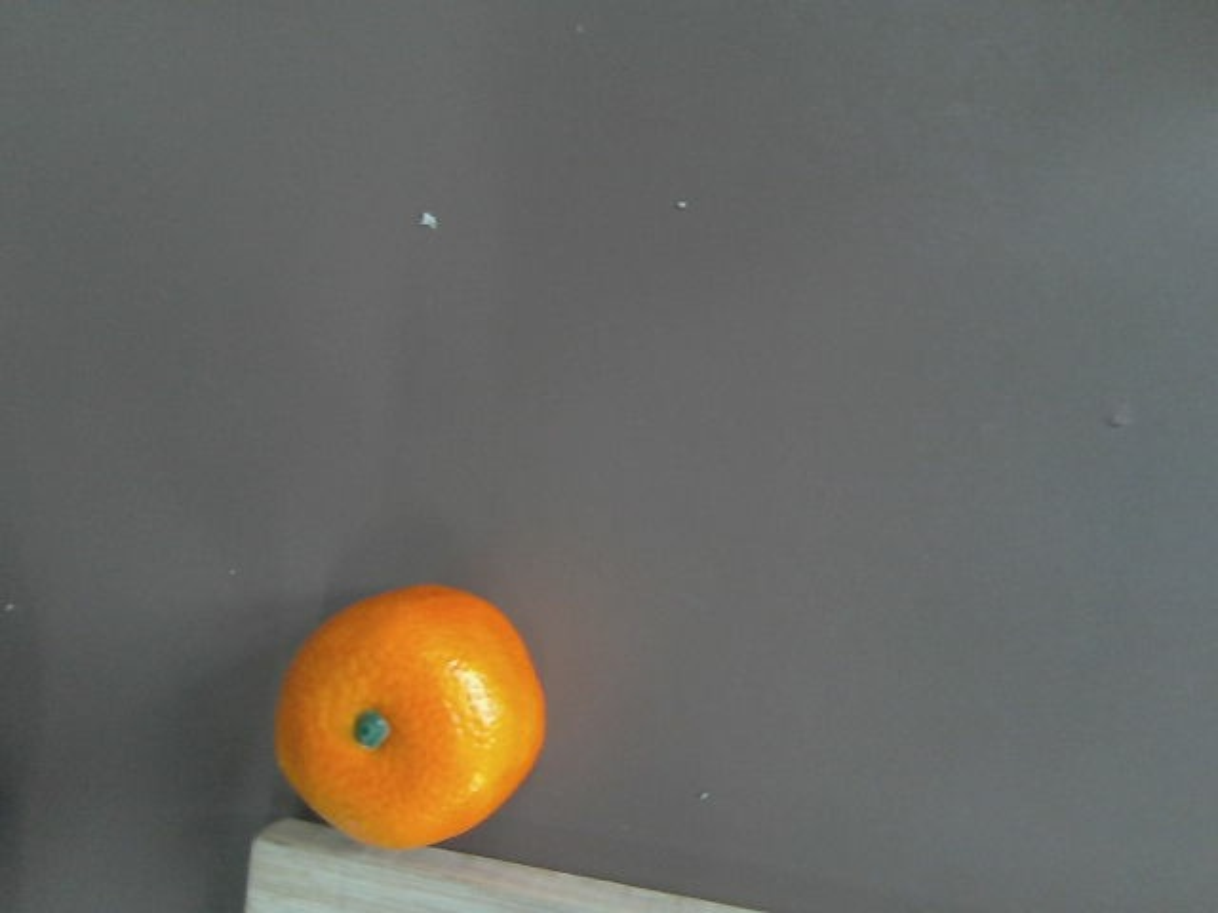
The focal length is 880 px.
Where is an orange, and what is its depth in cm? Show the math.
Location: (412, 702)
Opposite edges: (322, 625), (501, 804)
Size in pixels = sqrt((501 - 322)^2 + (804 - 625)^2) = 253 px
Actual size: about 6.9 cm
Depth = focal length * actual size / size in pixels = 880 * 6.9 / 253 = 24.0 cm
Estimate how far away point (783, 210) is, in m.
0.273
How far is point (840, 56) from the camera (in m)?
0.272
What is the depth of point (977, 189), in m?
0.263
